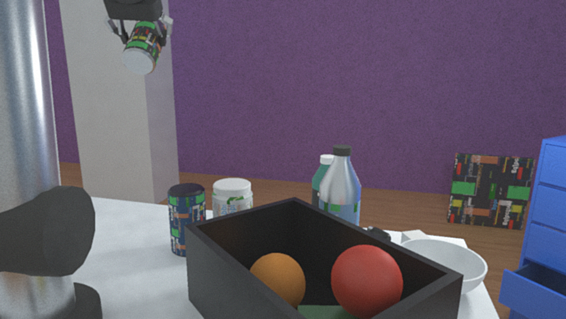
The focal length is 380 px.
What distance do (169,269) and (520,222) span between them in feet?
7.700

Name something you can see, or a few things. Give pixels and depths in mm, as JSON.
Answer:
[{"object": "can", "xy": [142, 48], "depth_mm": 742}]

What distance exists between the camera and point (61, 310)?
46.4 cm

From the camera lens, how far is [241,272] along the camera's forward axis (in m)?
0.417

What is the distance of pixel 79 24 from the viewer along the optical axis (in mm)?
2431

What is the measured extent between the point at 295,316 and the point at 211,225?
235 millimetres

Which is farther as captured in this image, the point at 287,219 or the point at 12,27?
the point at 287,219

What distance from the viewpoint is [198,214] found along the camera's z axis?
2.201 feet

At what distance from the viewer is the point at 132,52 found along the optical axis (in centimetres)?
73.9

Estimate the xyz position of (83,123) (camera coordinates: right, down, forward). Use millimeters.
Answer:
(-1378, -247, 2611)

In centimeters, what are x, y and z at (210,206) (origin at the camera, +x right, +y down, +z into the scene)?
(-50.5, 32.9, 263.7)

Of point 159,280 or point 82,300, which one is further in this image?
point 159,280

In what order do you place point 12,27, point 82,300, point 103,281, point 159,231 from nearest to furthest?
1. point 12,27
2. point 82,300
3. point 103,281
4. point 159,231

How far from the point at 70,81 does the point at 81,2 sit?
1.721ft

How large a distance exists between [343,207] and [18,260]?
1.395ft

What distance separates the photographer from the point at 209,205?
2.660 m

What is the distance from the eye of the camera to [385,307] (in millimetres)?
399

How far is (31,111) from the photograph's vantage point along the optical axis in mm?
408
